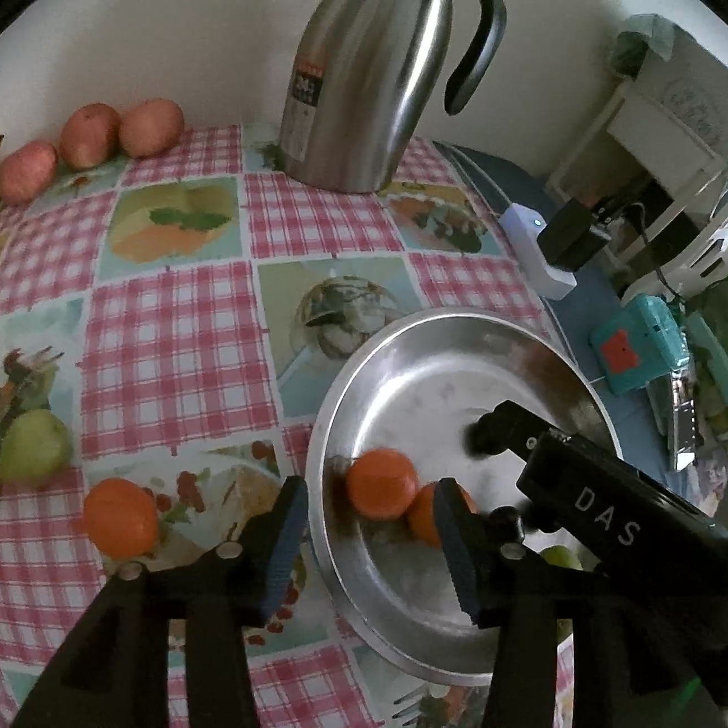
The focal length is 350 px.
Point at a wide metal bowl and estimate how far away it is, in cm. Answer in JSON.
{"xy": [409, 392], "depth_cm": 20.8}
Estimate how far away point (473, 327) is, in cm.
21.4
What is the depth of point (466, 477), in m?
0.202
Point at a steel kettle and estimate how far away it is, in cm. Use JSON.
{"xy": [375, 110], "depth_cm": 20.3}
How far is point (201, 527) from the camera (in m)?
0.150
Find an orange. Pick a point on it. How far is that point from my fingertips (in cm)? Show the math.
Where the fingertips would meet: pixel (366, 483), depth ≈ 13.1 cm
Orange: pixel (381, 481), depth ≈ 15.8 cm
Ahead = object depth - fingertip depth = 15.8 - 13.1 = 2.7 cm
Right of the fingertips ≈ 0.7 cm
Down from the fingertips ≈ 0.6 cm
Straight-line distance = sqrt(ahead^2 + right^2 + down^2) = sqrt(2.7^2 + 0.7^2 + 0.6^2) = 2.9 cm
